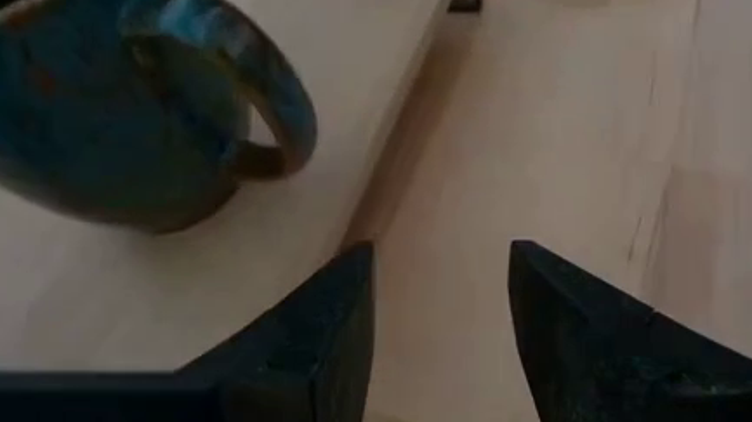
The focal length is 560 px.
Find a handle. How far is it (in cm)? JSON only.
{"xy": [200, 21], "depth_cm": 13.0}
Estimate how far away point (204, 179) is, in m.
0.196
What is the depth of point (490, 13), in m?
0.338
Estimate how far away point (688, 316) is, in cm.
21.2
